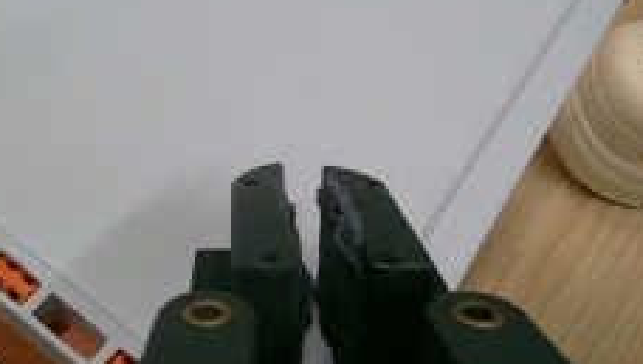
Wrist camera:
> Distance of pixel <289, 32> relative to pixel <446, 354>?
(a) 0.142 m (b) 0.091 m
(b)
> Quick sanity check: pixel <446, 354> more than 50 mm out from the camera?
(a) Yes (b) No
(a)
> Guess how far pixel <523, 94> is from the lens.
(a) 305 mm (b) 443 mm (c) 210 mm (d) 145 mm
(d)
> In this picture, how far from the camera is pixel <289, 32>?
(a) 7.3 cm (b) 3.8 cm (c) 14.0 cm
(c)
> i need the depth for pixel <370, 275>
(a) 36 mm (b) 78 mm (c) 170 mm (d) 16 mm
(b)
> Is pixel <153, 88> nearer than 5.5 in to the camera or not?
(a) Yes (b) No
(a)
